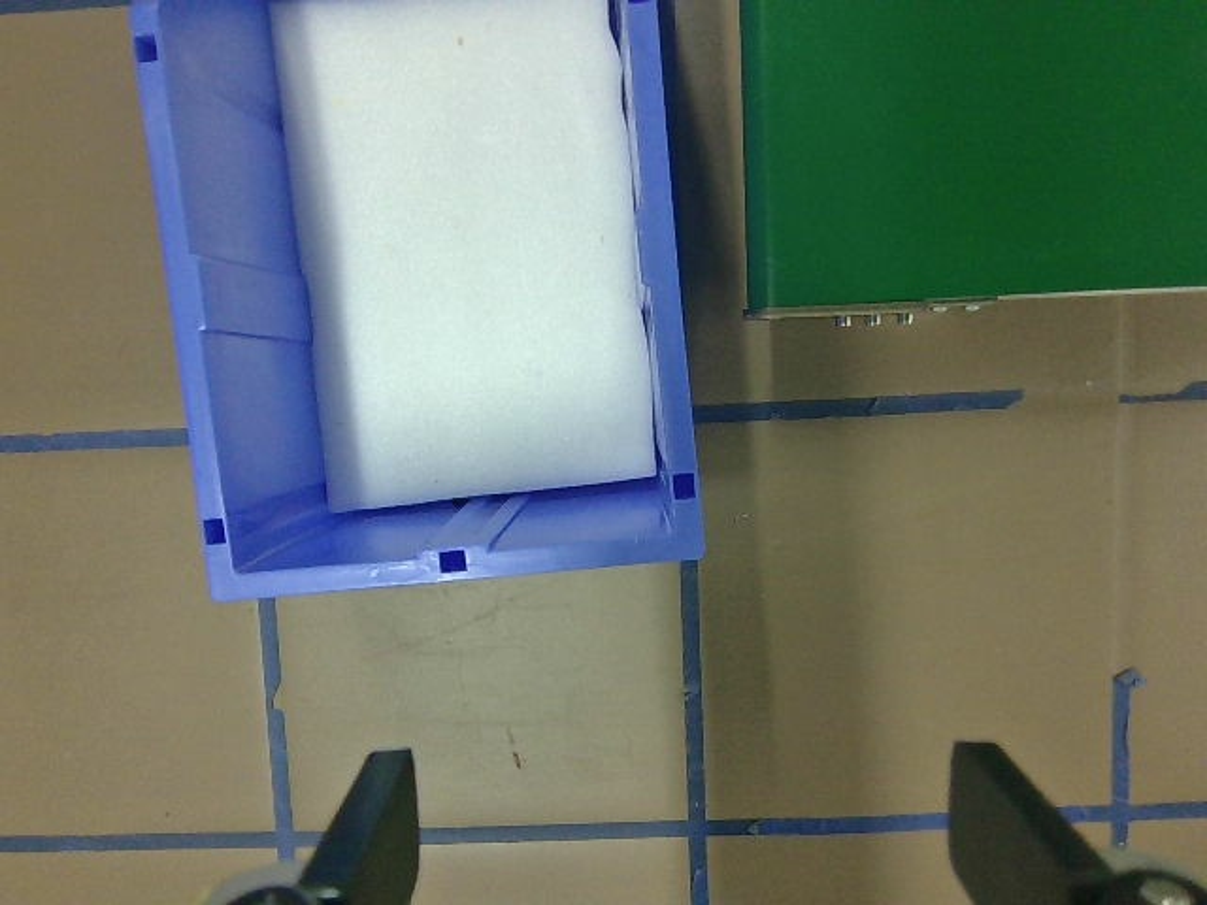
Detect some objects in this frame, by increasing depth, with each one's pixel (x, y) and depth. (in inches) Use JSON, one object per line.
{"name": "blue plastic bin", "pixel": [208, 85], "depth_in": 14.6}
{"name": "green box", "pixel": [902, 153], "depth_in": 15.5}
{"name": "white foam sheet", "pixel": [461, 170], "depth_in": 17.2}

